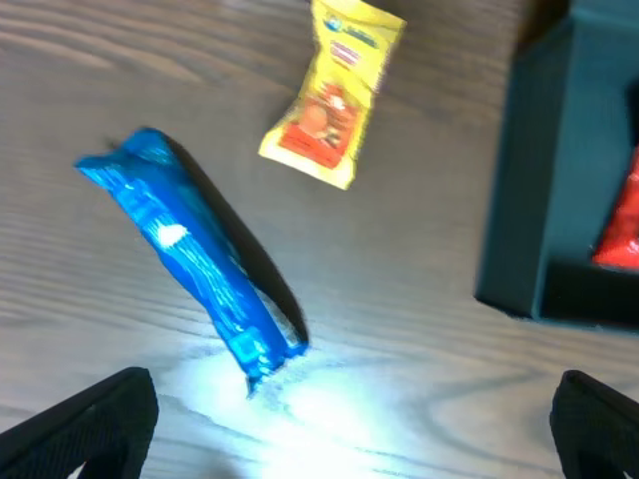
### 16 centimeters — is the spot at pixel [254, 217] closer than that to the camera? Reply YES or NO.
NO.

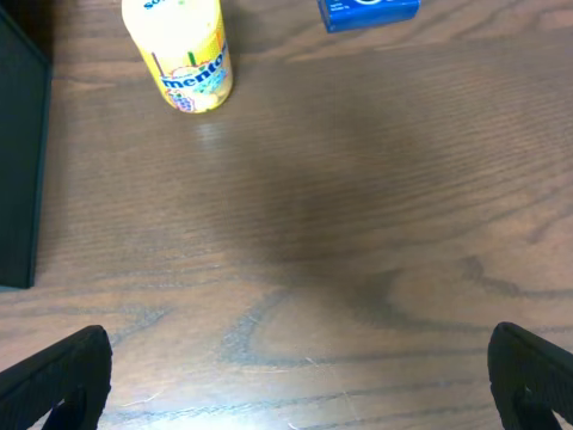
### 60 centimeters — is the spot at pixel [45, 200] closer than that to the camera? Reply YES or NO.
YES.

